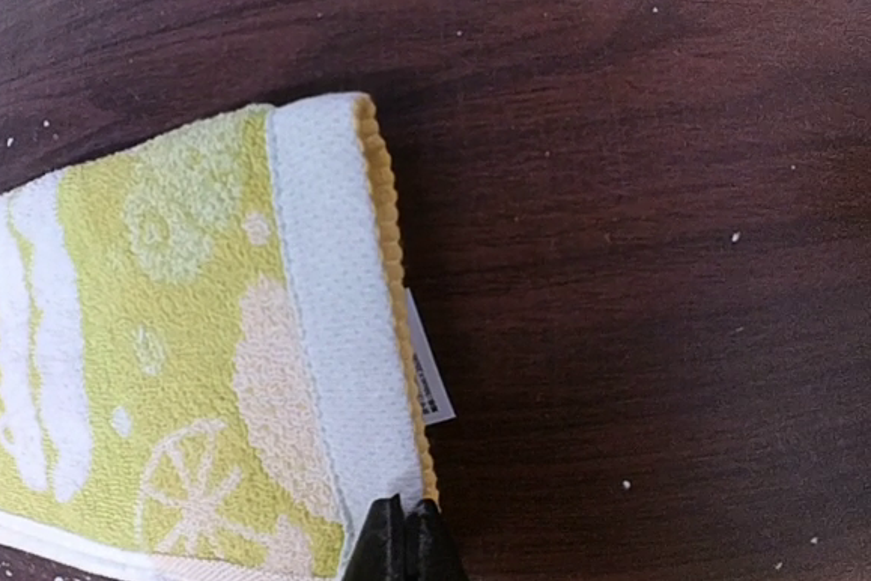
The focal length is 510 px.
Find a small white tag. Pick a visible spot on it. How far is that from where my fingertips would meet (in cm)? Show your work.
Where the fingertips would meet: at (405, 519), depth ≈ 9.2 cm
Small white tag: at (427, 371), depth ≈ 10.8 cm
Forward = object depth - fingertip depth = 10.8 - 9.2 = 1.6 cm
Right of the fingertips ≈ 0.5 cm
Down from the fingertips ≈ -2.8 cm
Total distance = √(forward² + right² + down²) = √(1.6² + 0.5² + (-2.8)²) = 3.3 cm
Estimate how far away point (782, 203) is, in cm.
9.3
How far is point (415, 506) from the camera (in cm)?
8.6
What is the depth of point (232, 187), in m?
0.107
